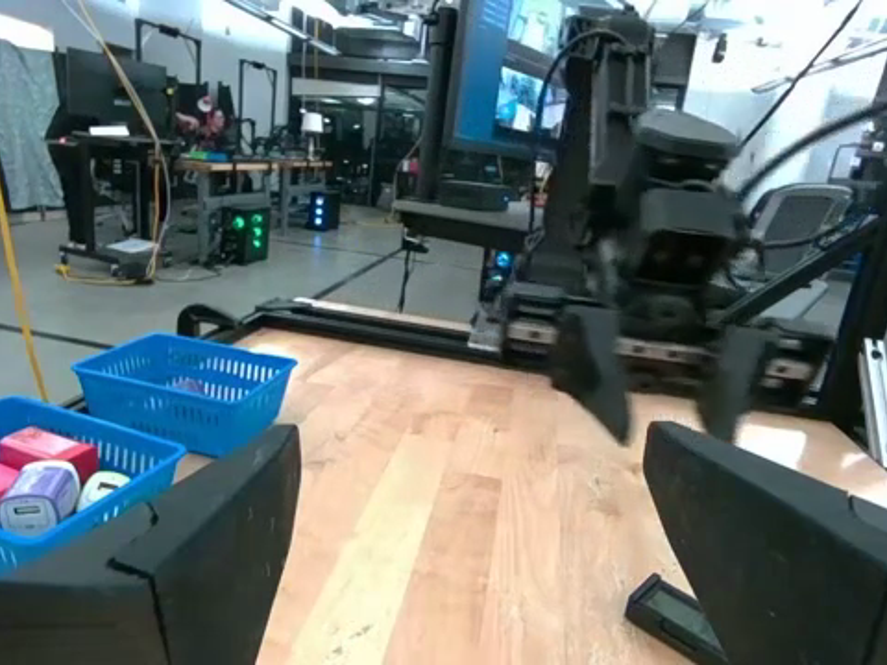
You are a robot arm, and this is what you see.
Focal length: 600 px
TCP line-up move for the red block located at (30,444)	25 cm to the left, 13 cm down
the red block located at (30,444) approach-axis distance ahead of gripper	23 cm
